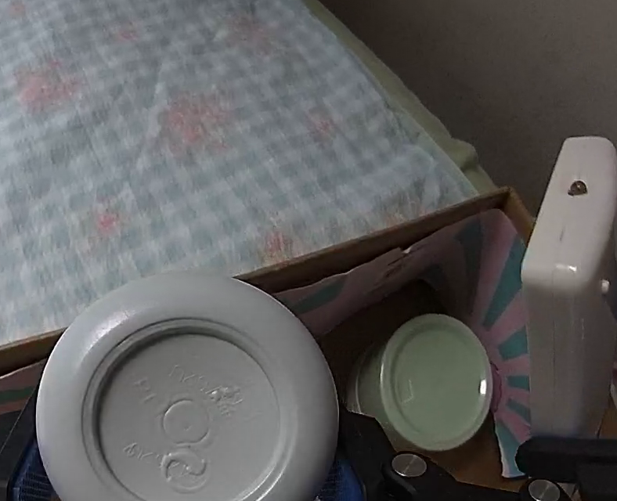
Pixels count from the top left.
**Is the spot at (548,307) at a shallower depth than the spot at (105,232)?**
yes

**So is the spot at (250,97) further from the camera than 63 cm, would you say?**
no

**Given the spot at (463,376) and the spot at (255,337), return the one closer to the camera.**
the spot at (255,337)

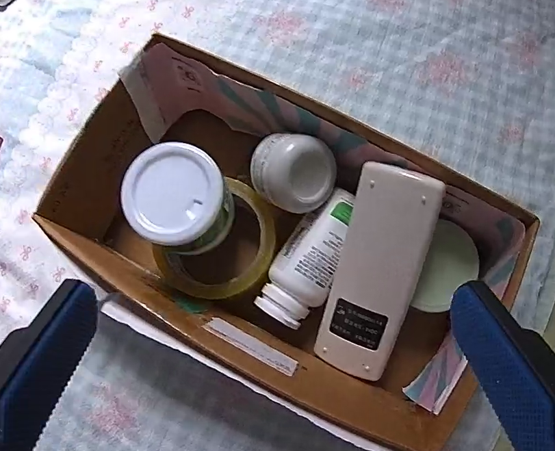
**Is the spot at (260,314) at a shallower depth than the spot at (265,143)?**
no

**So is the spot at (547,69) further from the camera than 29 cm, would you say?**
yes

**Given the spot at (365,338) and the spot at (34,417), return the one closer to the camera.**
the spot at (34,417)

